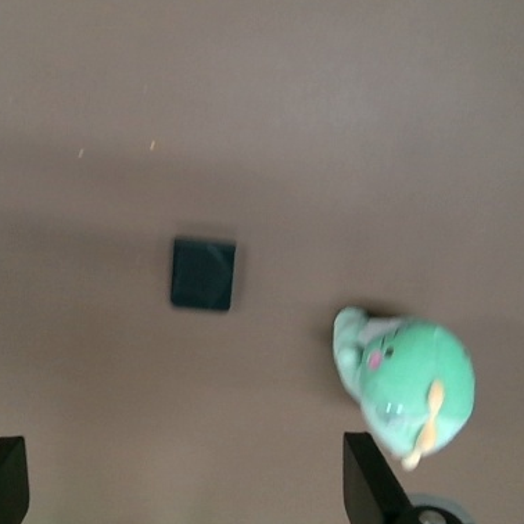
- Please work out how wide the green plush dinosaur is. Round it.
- 11 cm
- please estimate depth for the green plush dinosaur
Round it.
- 47 cm
